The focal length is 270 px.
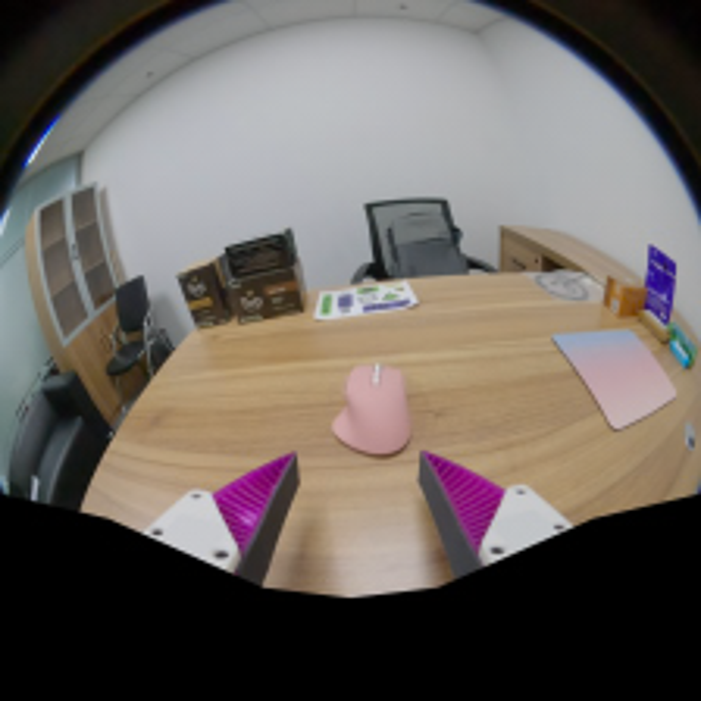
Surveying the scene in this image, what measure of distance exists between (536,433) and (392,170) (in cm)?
167.2

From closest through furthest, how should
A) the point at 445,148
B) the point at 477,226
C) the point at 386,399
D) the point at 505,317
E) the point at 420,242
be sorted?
the point at 386,399
the point at 505,317
the point at 420,242
the point at 445,148
the point at 477,226

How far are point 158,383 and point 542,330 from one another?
2.319 feet

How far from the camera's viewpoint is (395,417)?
0.264 metres

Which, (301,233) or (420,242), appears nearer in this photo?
(420,242)

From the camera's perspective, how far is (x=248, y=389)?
1.230ft

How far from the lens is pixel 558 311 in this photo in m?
0.422

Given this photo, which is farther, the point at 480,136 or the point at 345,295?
the point at 480,136

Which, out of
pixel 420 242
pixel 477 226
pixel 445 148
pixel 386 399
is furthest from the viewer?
pixel 477 226

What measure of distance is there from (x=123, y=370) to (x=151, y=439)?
6.506ft

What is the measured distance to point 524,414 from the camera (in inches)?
10.11

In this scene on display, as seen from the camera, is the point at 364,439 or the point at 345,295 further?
the point at 345,295

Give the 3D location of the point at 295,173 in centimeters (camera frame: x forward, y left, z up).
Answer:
(145.3, 35.1, 111.6)

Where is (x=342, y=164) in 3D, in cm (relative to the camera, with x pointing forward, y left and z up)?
(141.0, 5.2, 114.3)

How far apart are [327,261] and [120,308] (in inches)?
73.53

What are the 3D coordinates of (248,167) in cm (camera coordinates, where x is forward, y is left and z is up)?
(142.5, 67.9, 121.0)

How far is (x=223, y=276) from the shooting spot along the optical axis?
55.1 centimetres

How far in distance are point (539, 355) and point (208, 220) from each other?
207.0 cm

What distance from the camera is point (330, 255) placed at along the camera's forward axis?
1731 millimetres

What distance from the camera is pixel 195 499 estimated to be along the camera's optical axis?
87mm

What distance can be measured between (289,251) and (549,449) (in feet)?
1.785

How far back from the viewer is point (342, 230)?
163.9 centimetres

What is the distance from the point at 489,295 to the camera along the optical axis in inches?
20.11
